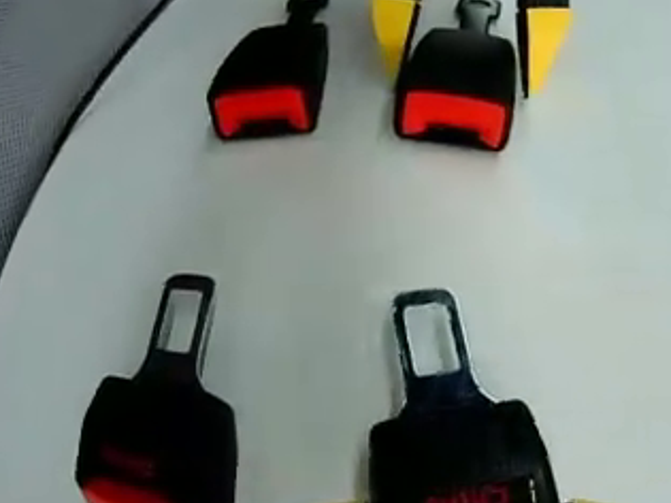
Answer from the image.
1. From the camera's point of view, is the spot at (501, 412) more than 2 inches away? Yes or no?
Yes.
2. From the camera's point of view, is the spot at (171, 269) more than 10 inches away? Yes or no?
No.
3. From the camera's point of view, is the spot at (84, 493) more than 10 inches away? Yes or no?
No.
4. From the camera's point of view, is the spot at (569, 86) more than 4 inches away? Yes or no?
Yes.
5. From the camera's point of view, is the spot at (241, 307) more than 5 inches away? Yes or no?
Yes.
